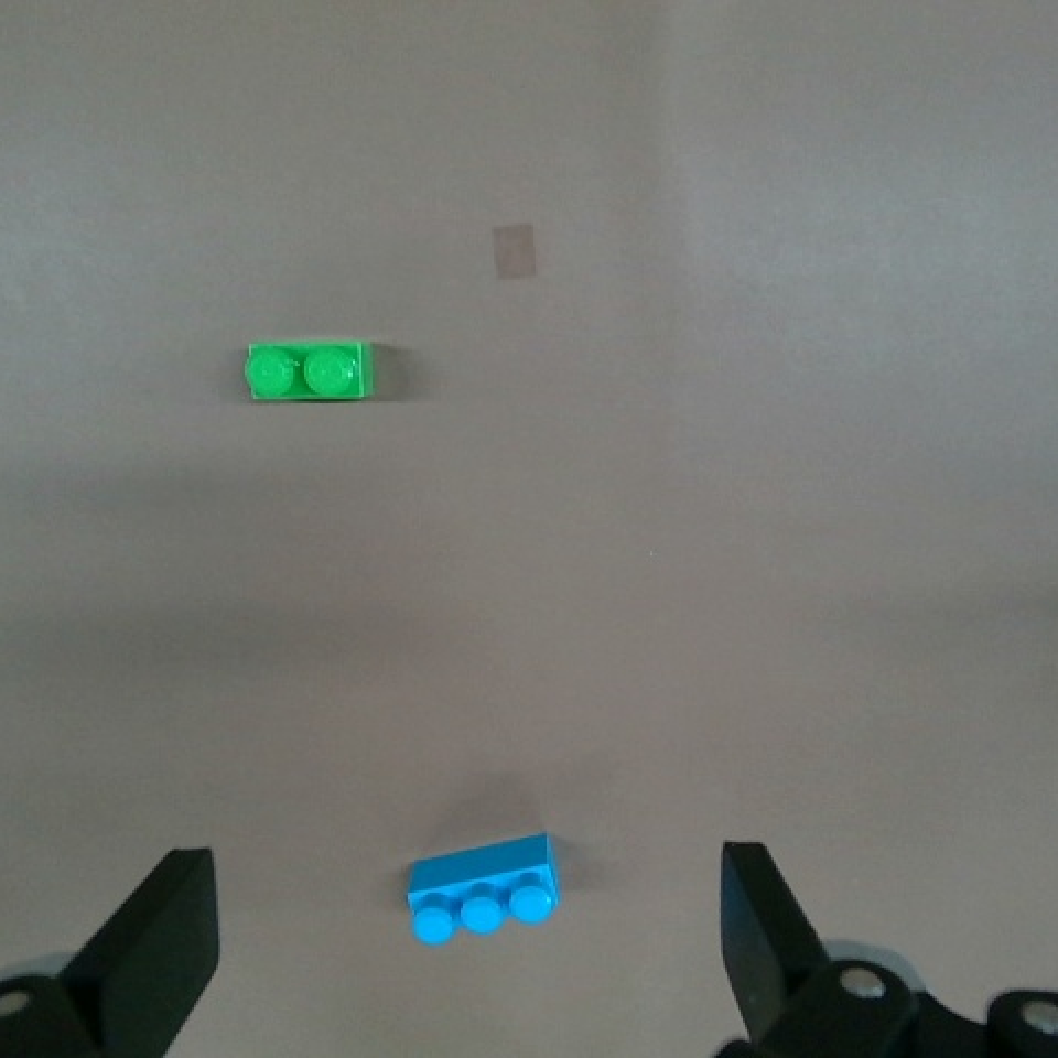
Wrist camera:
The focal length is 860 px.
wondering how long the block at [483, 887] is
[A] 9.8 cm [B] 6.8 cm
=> A
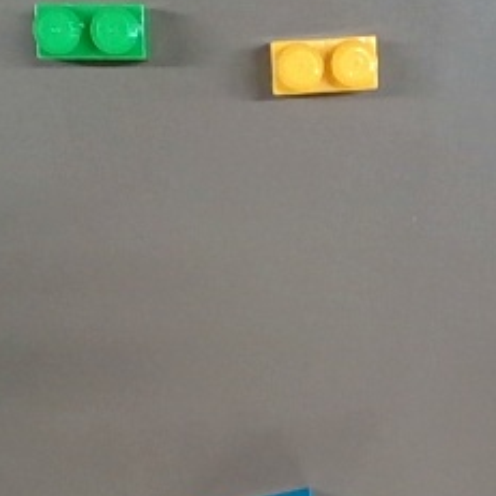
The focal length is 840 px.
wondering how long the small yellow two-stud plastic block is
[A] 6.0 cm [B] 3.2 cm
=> A
